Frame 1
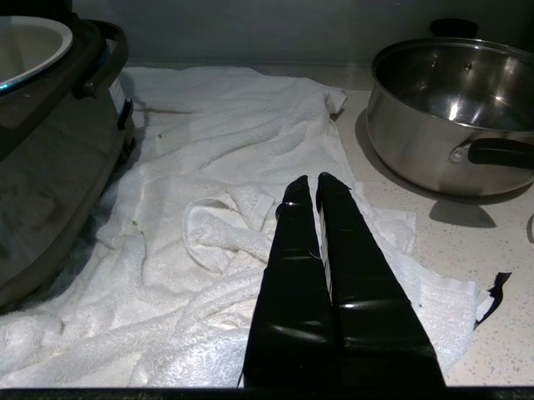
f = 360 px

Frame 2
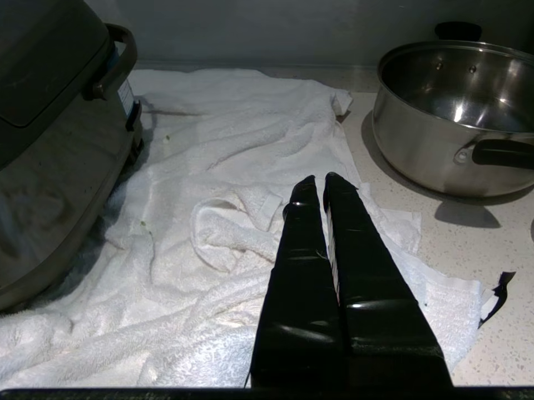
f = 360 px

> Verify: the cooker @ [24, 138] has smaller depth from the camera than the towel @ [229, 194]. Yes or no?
yes
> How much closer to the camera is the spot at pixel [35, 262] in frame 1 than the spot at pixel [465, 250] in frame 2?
6.7 cm
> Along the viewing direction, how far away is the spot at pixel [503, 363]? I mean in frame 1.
29.2 cm
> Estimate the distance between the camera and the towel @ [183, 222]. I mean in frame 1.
38.8 cm
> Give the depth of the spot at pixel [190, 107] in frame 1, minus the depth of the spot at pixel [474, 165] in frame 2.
18.7 cm
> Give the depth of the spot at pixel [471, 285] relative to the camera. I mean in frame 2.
32.9 cm
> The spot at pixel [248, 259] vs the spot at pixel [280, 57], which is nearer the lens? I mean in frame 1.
the spot at pixel [248, 259]
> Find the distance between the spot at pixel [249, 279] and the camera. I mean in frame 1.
30.9 cm
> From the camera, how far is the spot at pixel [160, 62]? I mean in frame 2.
68.4 cm
